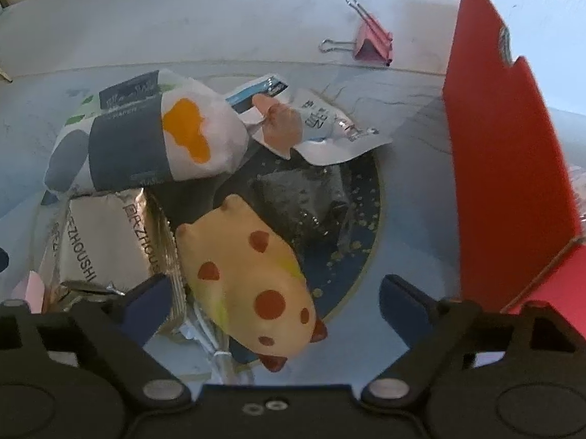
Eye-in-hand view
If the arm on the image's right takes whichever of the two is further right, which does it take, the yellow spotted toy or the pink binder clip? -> the pink binder clip
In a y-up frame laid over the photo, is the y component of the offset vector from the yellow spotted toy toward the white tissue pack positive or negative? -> positive
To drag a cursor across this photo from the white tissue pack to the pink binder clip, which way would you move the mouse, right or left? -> right
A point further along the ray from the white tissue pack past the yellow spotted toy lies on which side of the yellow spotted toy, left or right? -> right
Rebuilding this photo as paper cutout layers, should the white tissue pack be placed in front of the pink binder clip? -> yes
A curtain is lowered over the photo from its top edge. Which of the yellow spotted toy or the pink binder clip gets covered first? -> the pink binder clip
